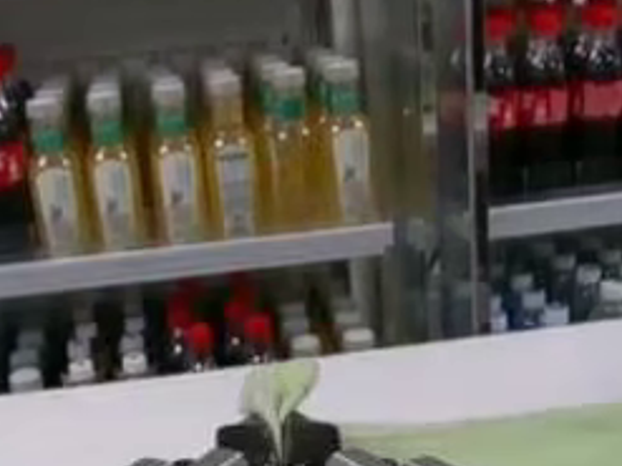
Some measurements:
Which is the more faraway one, the spot at pixel (33,265) or the spot at pixel (300,8)? -> the spot at pixel (300,8)
So how far away from us is the spot at pixel (6,34) in this picture, in inches? A rough figure will do. -> 48 inches
How far is the spot at pixel (33,265) to the spot at pixel (300,8), in inches? A rough figure will do. -> 24 inches
